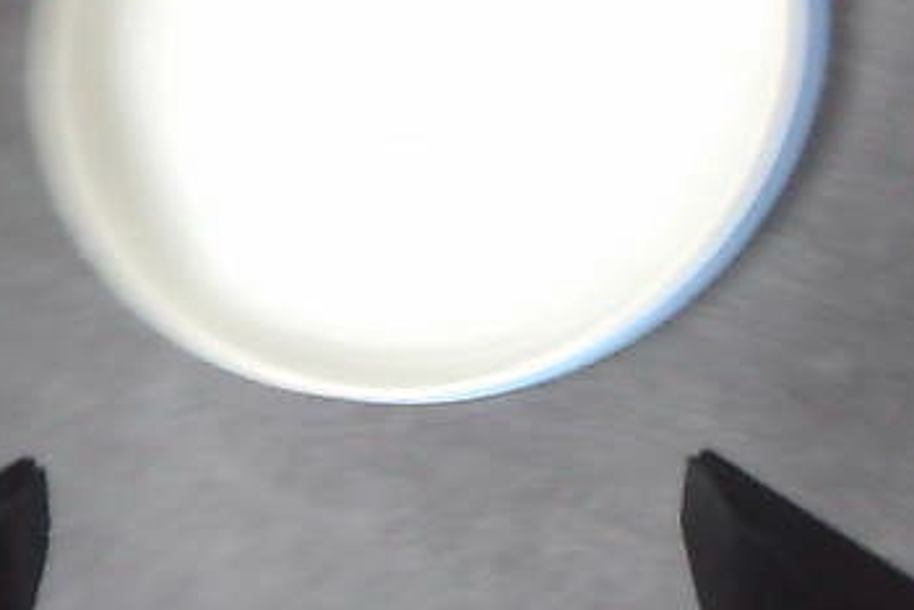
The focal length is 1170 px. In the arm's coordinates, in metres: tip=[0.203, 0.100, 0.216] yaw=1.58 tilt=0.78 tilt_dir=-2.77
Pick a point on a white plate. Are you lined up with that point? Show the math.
White plate: pixel (423, 40)
Going straight down, the gripper lands at: (610, 579)
Offset right in the picture ≈ -0.045 m
Offset up in the picture ≈ 0.151 m
Picture right, in the arm's axes = (cos(yaw), sin(yaw)) = (cos(1.58), sin(1.58)) = (-0.009, 1.000)
Picture up, in the arm's axes = (-sin(yaw), cos(yaw)) = (-1.000, -0.009)
Move = offset right × picture right + offset up × picture up = -0.045 × (-0.009, 1.000) + 0.151 × (-1.000, -0.009) = (-0.151, -0.046) m
New position = tip + move = (0.203, 0.100) + (-0.151, -0.046) = (0.052, 0.054) m
Length of the move = √((-0.151)² + (-0.046)²) = 0.158 m
Lined up (within 0.02 m)? 0.158 ≥ 0.02, so no
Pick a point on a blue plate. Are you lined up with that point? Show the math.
Blue plate: pixel (792, 76)
Going straight down, the gripper lands at: (610, 579)
Offset right in the picture ≈ 0.055 m
Offset up in the picture ≈ 0.122 m
Picture right, in the arm's axes = (cos(yaw), sin(yaw)) = (cos(1.58), sin(1.58)) = (-0.009, 1.000)
Picture up, in the arm's axes = (-sin(yaw), cos(yaw)) = (-1.000, -0.009)
Move = offset right × picture right + offset up × picture up = 0.055 × (-0.009, 1.000) + 0.122 × (-1.000, -0.009) = (-0.122, 0.054) m
New position = tip + move = (0.203, 0.100) + (-0.122, 0.054) = (0.081, 0.154) m
Length of the move = √((-0.122)² + 0.054²) = 0.133 m
Lined up (within 0.02 m)? 0.133 ≥ 0.02, so no
